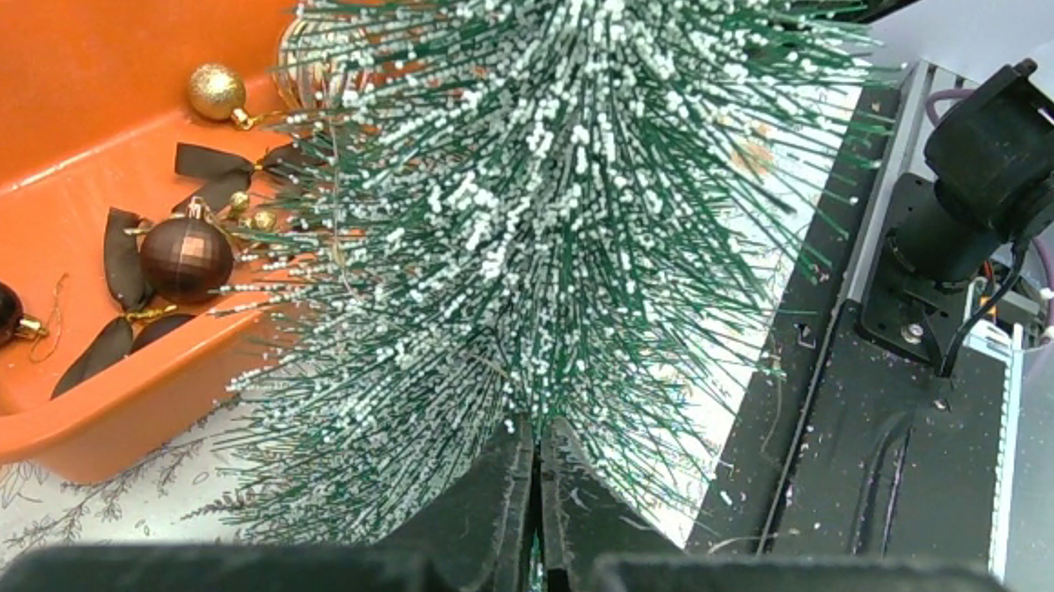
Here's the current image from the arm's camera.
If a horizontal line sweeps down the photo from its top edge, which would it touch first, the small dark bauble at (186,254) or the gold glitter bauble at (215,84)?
the gold glitter bauble
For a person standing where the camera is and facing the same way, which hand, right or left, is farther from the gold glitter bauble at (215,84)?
right
